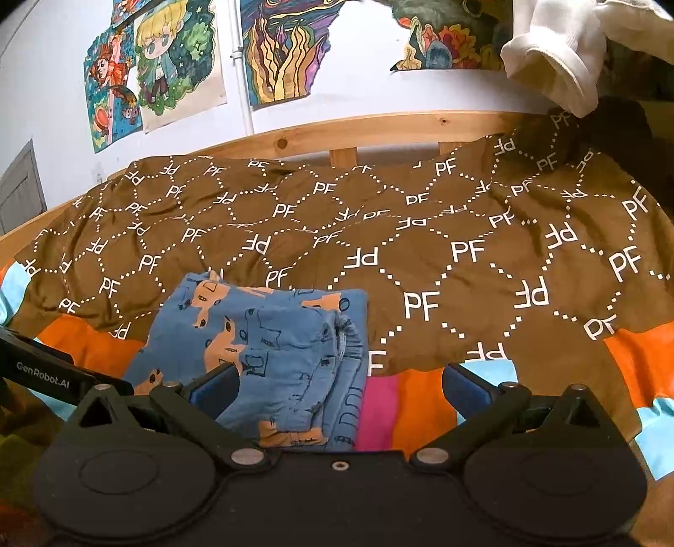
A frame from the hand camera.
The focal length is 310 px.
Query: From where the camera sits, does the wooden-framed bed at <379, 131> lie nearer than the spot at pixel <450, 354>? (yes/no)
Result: no
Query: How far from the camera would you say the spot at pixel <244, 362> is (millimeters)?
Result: approx. 233 millimeters
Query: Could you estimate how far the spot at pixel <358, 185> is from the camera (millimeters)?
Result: approx. 468 millimeters
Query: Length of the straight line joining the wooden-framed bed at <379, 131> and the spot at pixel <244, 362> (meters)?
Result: approx. 0.427 meters
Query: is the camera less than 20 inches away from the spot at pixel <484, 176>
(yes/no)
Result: yes
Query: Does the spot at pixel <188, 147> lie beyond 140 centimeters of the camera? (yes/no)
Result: no
